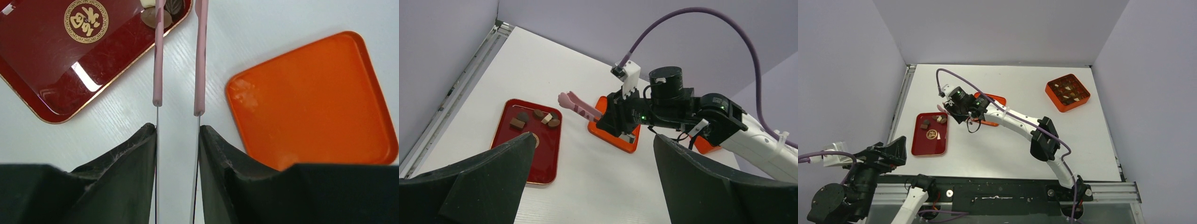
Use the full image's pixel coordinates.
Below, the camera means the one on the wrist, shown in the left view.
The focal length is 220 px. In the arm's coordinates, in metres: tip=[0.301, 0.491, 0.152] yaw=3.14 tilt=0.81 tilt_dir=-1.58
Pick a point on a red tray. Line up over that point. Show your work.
Red tray: at (28, 66)
Spot straight below the gripper: (177, 108)
Gap right in the image ≈ -0.190 m
Gap up in the image ≈ 0.053 m
Image right, in the arm's axes = (cos(yaw), sin(yaw)) = (cos(3.14), sin(3.14)) = (-1.000, 0.002)
Image up, in the arm's axes = (-sin(yaw), cos(yaw)) = (-0.002, -1.000)
Move = gap right × image right + gap up × image up = -0.190 × (-1.000, 0.002) + 0.053 × (-0.002, -1.000) = (0.190, -0.053) m
Goal = tip + move = (0.301, 0.491) + (0.190, -0.053) = (0.491, 0.438) m
Length of the move = √(0.190² + (-0.053)²) = 0.197 m
Lined up already (within 0.02 m)? 0.197 ≥ 0.02, so no
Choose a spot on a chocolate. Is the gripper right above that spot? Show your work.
Chocolate: at (149, 17)
Spot straight below the gripper: (177, 108)
Gap right in the image ≈ -0.033 m
Gap up in the image ≈ 0.109 m
Image right, in the arm's axes = (cos(yaw), sin(yaw)) = (cos(3.14), sin(3.14)) = (-1.000, 0.002)
Image up, in the arm's axes = (-sin(yaw), cos(yaw)) = (-0.002, -1.000)
Move = gap right × image right + gap up × image up = -0.033 × (-1.000, 0.002) + 0.109 × (-0.002, -1.000) = (0.033, -0.109) m
Goal = tip + move = (0.301, 0.491) + (0.033, -0.109) = (0.334, 0.382) m
Length of the move = √(0.033² + (-0.109)²) = 0.114 m
Lined up (within 0.02 m)? 0.114 ≥ 0.02, so no
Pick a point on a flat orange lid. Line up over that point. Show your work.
Flat orange lid: at (313, 101)
Spot straight below the gripper: (177, 108)
Gap right in the image ≈ 0.177 m
Gap up in the image ≈ 0.010 m
Image right, in the arm's axes = (cos(yaw), sin(yaw)) = (cos(3.14), sin(3.14)) = (-1.000, 0.002)
Image up, in the arm's axes = (-sin(yaw), cos(yaw)) = (-0.002, -1.000)
Move = gap right × image right + gap up × image up = 0.177 × (-1.000, 0.002) + 0.010 × (-0.002, -1.000) = (-0.177, -0.010) m
Goal = tip + move = (0.301, 0.491) + (-0.177, -0.010) = (0.124, 0.481) m
Length of the move = √((-0.177)² + (-0.010)²) = 0.177 m
Lined up already (within 0.02 m)? 0.177 ≥ 0.02, so no
